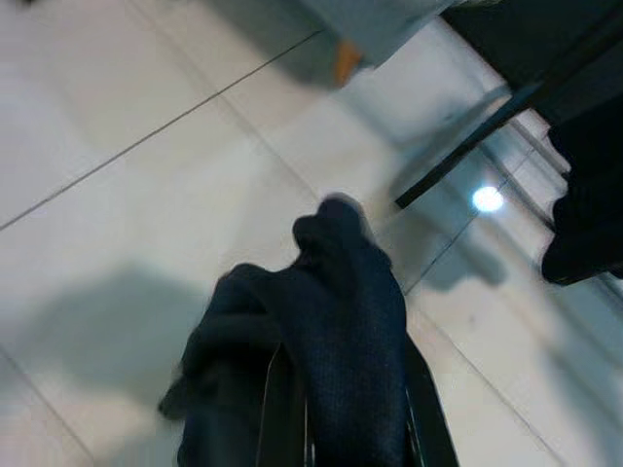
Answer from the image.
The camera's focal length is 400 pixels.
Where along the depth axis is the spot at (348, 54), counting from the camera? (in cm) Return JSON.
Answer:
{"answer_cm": 90.6}
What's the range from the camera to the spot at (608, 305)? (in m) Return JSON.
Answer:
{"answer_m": 0.970}
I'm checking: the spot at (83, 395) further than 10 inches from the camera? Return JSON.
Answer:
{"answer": true}
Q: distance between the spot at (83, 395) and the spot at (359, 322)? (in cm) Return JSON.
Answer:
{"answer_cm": 68.9}
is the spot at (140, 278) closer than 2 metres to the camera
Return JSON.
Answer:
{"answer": true}
